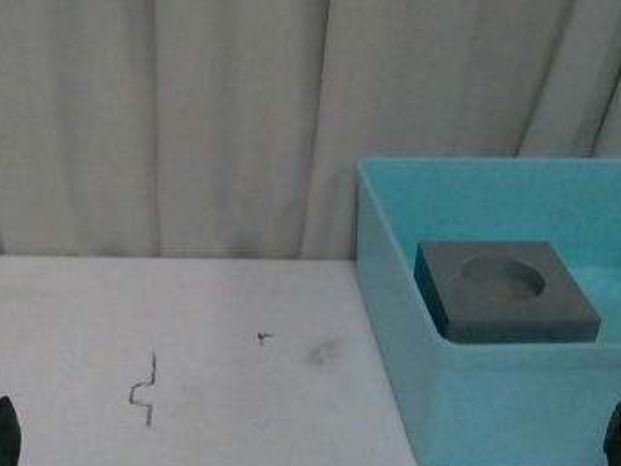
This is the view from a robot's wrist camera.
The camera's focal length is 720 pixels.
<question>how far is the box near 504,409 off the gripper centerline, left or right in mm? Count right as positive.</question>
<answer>+139</answer>
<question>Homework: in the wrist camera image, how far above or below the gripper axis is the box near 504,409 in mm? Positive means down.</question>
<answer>+197</answer>
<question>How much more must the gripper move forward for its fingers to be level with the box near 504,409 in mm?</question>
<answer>218</answer>
